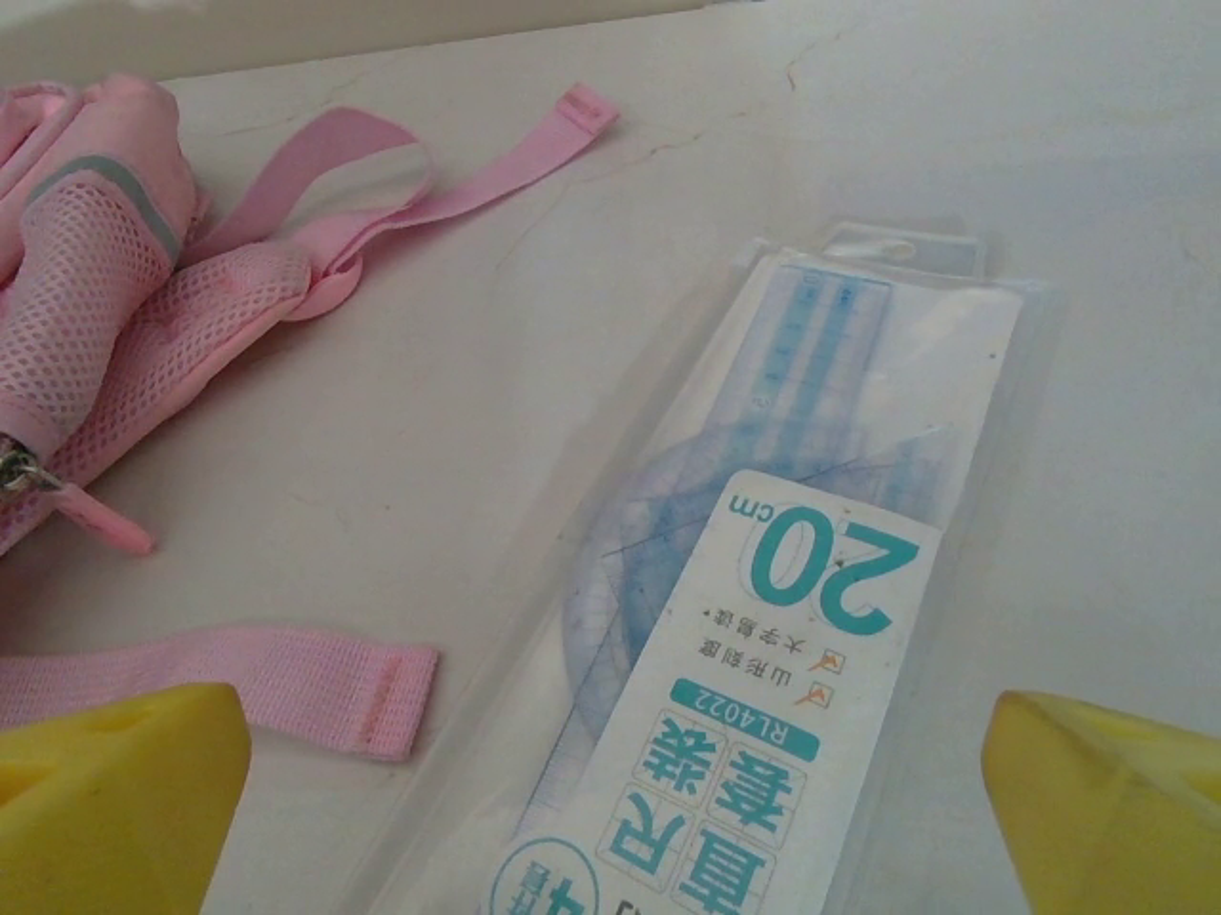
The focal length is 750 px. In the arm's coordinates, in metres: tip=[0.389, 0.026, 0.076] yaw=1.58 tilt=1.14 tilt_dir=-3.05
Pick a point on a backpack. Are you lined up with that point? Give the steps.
Backpack: at (96, 288)
Where the gripper would land if it went straight down: (661, 823)
Offset right in the image ≈ -0.149 m
Offset up in the image ≈ 0.130 m
Image right, in the arm's axes = (cos(yaw), sin(yaw)) = (cos(1.58), sin(1.58)) = (-0.009, 1.000)
Image up, in the arm's axes = (-sin(yaw), cos(yaw)) = (-1.000, -0.009)
Move = offset right * image right + offset up * image up = -0.149 * (-0.009, 1.000) + 0.130 * (-1.000, -0.009) = (-0.129, -0.150) m
Goal = tip + move = (0.389, 0.026) + (-0.129, -0.150) = (0.260, -0.124) m
Length of the move = sqrt((-0.129)^2 + (-0.150)^2) = 0.198 m
Lined up (within 0.02 m)? 0.198 >= 0.02, so no
